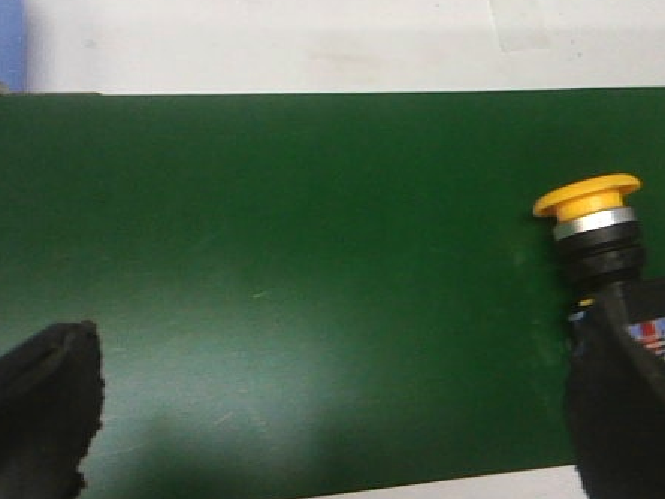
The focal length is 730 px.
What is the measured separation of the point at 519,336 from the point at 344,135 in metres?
0.103

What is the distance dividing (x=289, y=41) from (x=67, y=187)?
15.9cm

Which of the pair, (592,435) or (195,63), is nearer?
(592,435)

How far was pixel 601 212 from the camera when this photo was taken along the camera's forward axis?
27.1 centimetres

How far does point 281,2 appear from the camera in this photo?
0.384 meters

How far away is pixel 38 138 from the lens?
26.9 cm

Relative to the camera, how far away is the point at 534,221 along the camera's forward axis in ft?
0.958

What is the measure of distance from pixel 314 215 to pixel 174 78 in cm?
12.9

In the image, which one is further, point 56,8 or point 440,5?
point 440,5

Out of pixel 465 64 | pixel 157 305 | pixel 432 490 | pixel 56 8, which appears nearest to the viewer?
pixel 157 305

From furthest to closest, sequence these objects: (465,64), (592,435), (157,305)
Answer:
(465,64) → (157,305) → (592,435)

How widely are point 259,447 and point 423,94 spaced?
153 millimetres

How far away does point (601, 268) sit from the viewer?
27.0 centimetres

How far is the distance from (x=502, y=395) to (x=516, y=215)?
0.071m

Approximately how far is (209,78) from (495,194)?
158 mm

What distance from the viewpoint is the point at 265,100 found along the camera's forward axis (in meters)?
0.288

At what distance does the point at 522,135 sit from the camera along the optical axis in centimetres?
30.3

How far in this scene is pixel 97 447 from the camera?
0.244 m

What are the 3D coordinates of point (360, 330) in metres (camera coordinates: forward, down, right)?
(0.269, 0.030, 0.010)

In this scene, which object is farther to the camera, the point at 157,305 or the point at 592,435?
the point at 157,305

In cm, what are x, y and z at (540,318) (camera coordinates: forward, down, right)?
(28.1, 2.6, 7.9)

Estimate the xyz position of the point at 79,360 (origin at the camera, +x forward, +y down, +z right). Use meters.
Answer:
(0.106, 0.016, -0.036)

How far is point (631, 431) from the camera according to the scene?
0.306ft
